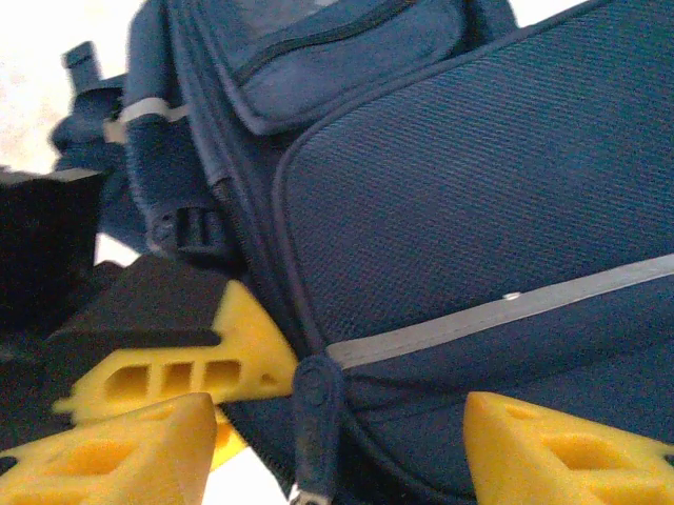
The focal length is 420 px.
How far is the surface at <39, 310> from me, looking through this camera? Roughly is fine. about 108 millimetres
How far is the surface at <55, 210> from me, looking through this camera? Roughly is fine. about 116 millimetres
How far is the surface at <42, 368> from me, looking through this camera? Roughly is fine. about 90 millimetres
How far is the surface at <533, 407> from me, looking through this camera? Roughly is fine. about 81 millimetres
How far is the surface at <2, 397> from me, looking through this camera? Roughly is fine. about 88 millimetres
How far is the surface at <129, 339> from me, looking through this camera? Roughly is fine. about 96 millimetres
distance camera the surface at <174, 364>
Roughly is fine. about 105 millimetres
